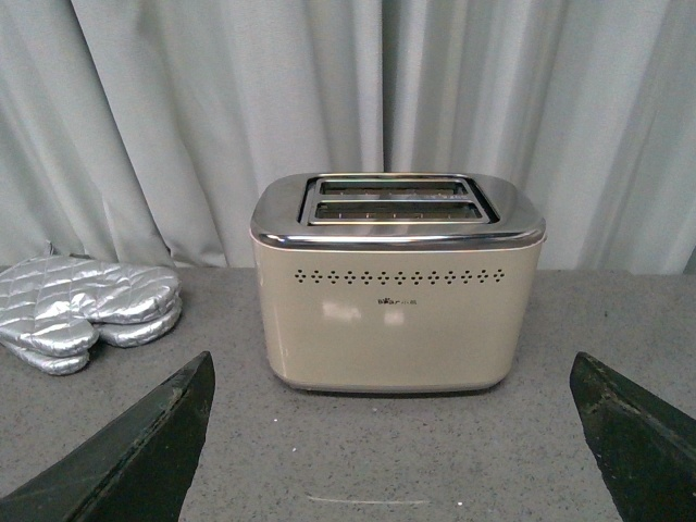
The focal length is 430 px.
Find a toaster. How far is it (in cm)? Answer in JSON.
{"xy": [397, 287], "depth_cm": 35.5}
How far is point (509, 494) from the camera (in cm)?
34.6
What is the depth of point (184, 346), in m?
0.503
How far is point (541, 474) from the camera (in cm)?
36.1
